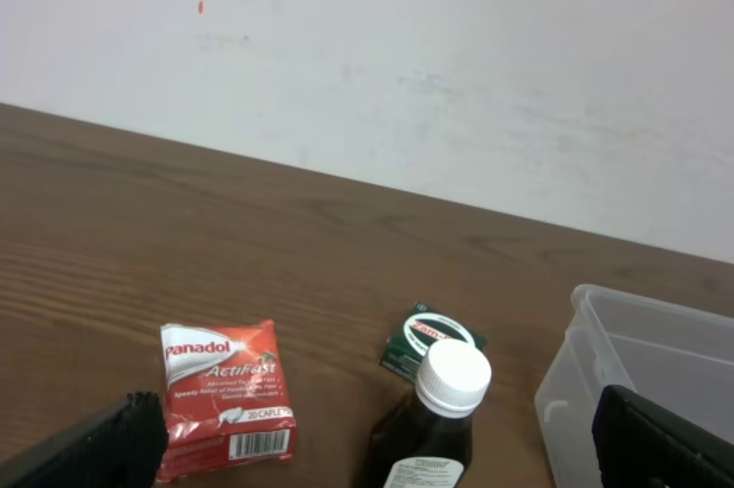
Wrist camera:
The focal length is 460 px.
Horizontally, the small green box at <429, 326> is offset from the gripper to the right.
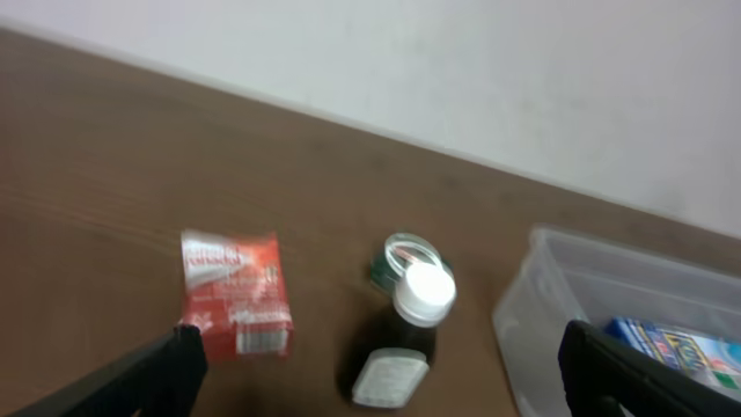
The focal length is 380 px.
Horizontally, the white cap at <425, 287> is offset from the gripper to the right.
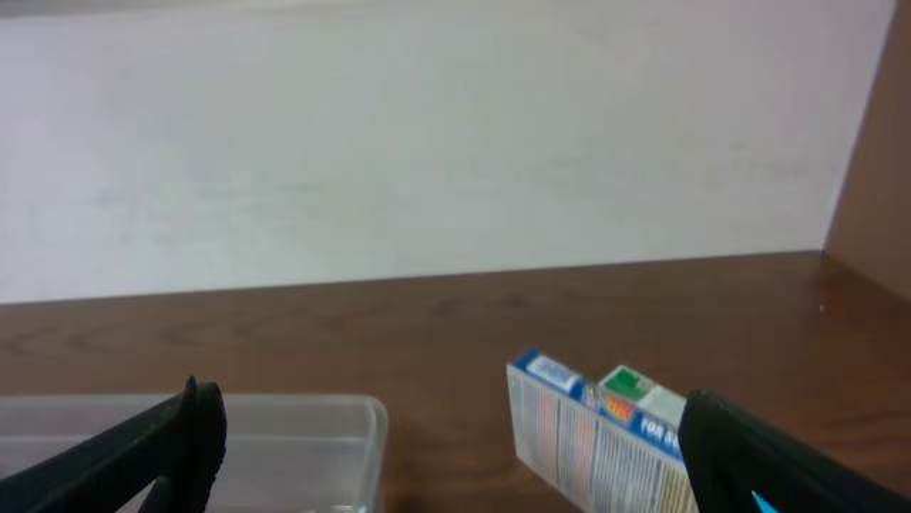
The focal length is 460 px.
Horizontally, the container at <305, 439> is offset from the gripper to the left.
